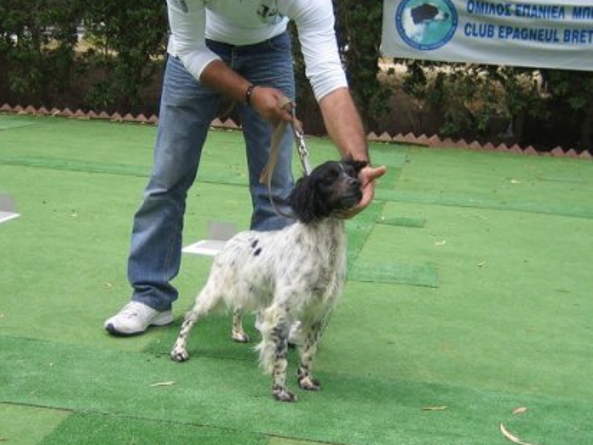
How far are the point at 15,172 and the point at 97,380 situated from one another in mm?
5080

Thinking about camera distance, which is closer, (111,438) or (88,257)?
(111,438)

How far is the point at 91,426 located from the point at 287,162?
65.7 inches

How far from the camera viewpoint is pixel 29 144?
33.4ft

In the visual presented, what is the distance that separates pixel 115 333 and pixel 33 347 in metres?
0.41

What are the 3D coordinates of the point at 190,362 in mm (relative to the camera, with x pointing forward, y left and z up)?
(4137, 471, -621)

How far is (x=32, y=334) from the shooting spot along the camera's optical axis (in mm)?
4326

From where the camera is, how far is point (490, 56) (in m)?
11.4

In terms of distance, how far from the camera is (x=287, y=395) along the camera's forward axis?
12.4ft

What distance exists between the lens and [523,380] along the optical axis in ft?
13.8

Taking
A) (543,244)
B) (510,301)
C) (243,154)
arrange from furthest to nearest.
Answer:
1. (243,154)
2. (543,244)
3. (510,301)

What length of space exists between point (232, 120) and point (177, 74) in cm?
819

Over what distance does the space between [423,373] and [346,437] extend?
0.88 meters

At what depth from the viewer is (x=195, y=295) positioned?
5.13 metres

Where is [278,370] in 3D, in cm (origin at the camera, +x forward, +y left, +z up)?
(379, 7, -60)

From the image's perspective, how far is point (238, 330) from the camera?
451 centimetres

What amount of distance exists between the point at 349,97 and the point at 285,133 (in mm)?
404

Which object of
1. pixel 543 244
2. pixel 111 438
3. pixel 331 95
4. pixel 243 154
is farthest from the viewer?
pixel 243 154

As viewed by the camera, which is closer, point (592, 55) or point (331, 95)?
point (331, 95)

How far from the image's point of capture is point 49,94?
43.6 feet

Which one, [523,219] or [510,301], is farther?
[523,219]

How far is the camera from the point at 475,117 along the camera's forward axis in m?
11.9

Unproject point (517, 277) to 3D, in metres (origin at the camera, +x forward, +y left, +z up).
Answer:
(5.92, -1.38, -0.34)
